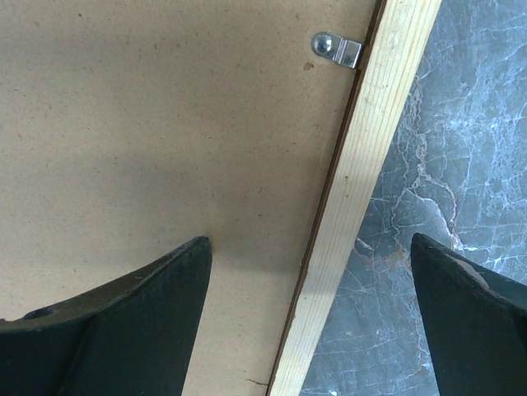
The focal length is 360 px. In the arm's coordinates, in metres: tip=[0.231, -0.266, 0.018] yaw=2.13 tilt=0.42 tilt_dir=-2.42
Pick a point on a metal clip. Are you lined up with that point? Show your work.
Metal clip: pixel (336, 49)
Going straight down, the gripper lands at: (309, 243)
Error right in the picture: about 0.009 m
Error up in the picture: about 0.075 m
Picture right, in the arm's axes = (cos(yaw), sin(yaw)) = (cos(2.13), sin(2.13)) = (-0.531, 0.848)
Picture up, in the arm's axes = (-sin(yaw), cos(yaw)) = (-0.848, -0.531)
Move = error right * picture right + error up * picture up = 0.009 * (-0.531, 0.848) + 0.075 * (-0.848, -0.531) = (-0.068, -0.032) m
Goal = tip + move = (0.231, -0.266) + (-0.068, -0.032) = (0.163, -0.298) m
Distance to move = sqrt((-0.068)^2 + (-0.032)^2) = 0.075 m
Lined up (within 0.02 m)? 0.075 >= 0.02, so no
